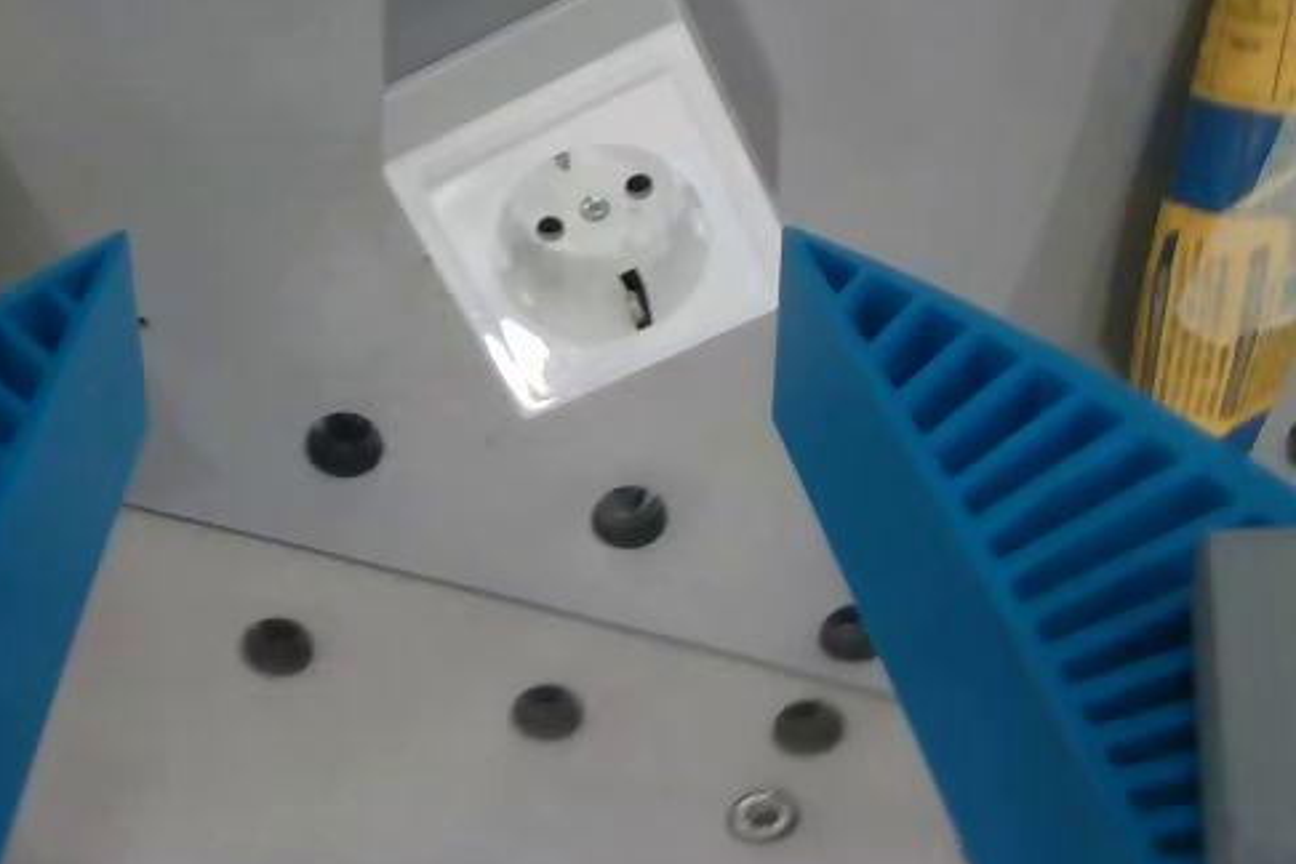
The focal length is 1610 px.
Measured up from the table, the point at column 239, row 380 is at 0.0 centimetres.
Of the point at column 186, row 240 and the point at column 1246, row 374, the point at column 186, row 240 is lower.
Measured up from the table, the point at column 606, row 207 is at 3.4 centimetres.
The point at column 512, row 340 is 4.6 centimetres above the table.
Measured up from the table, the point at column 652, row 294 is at 4.2 centimetres.
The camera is 32.3 centimetres above the table.
